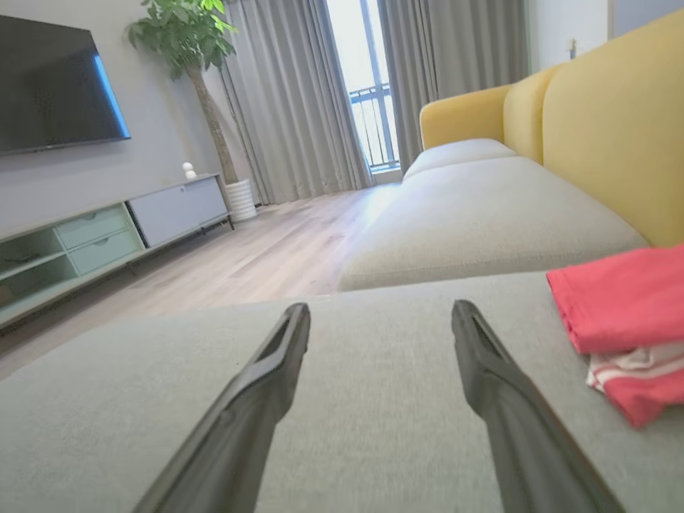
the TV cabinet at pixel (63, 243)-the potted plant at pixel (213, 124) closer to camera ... the TV cabinet
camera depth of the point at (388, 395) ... 26cm
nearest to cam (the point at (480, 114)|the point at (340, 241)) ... the point at (340, 241)
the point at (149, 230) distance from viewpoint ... 242cm
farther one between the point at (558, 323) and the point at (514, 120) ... the point at (514, 120)
